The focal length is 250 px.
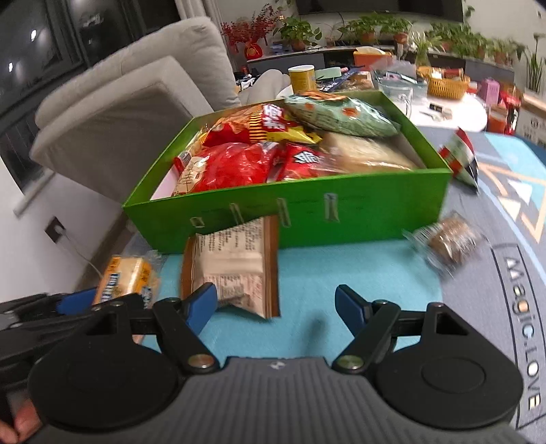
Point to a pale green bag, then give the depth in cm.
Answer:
(338, 114), 24.7 cm

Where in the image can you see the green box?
(341, 219)

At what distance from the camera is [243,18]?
1.667 meters

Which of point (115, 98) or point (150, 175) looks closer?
point (150, 175)

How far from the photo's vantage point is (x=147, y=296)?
0.615 ft

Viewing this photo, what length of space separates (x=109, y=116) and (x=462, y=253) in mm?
533

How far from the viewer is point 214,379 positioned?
1.91 inches

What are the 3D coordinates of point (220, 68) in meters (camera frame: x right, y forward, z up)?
(-0.114, 0.433, 0.323)

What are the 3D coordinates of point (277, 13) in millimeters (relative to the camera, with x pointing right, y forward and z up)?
(7, 1614, 1850)

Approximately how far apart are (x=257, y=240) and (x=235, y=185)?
5.8 centimetres

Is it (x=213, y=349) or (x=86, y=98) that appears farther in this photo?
(x=86, y=98)

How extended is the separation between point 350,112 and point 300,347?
0.761 ft

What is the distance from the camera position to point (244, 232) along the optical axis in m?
0.188

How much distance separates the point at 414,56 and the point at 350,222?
115.6 cm

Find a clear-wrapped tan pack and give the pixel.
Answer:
(369, 154)

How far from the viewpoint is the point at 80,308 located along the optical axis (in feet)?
0.507

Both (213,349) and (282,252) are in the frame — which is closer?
(213,349)

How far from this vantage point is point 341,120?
0.818 ft

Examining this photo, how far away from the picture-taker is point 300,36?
166.4 cm

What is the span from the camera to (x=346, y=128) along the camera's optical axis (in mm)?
255
